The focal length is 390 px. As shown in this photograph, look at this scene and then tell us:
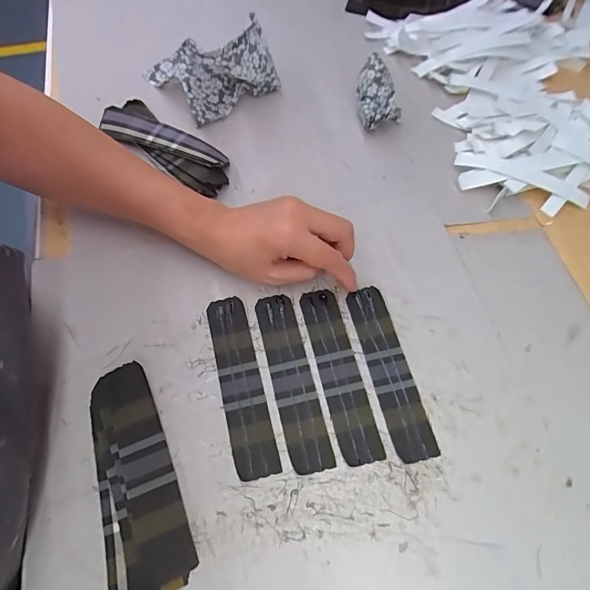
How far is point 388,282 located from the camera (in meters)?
0.348

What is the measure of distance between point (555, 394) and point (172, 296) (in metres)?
0.320

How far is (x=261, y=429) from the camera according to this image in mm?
290

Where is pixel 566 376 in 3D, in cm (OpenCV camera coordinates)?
(22.0, 6.6, 32.0)

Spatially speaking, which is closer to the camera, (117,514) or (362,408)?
(117,514)

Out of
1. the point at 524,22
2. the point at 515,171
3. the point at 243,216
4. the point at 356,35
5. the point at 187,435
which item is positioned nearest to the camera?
the point at 187,435

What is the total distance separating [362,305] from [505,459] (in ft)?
0.507

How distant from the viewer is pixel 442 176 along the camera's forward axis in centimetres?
40.3

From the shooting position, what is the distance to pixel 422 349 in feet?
1.062

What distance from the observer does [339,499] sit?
273 mm

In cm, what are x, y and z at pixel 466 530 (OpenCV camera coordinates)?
(11.6, 15.9, 26.7)

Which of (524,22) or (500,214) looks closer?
(500,214)

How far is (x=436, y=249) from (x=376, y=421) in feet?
0.558

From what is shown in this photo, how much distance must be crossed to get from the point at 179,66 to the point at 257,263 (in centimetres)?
30.6

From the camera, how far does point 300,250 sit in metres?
0.300

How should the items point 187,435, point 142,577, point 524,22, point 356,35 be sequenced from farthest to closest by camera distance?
point 356,35 → point 524,22 → point 187,435 → point 142,577

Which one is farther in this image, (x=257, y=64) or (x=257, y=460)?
(x=257, y=64)

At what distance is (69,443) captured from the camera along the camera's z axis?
0.276 metres

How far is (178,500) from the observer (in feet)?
0.863

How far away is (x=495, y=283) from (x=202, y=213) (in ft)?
0.862

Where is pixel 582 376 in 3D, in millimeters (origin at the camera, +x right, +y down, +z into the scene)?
(233, 66, 320)

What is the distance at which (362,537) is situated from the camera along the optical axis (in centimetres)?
26.4

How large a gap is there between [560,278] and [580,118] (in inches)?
6.58
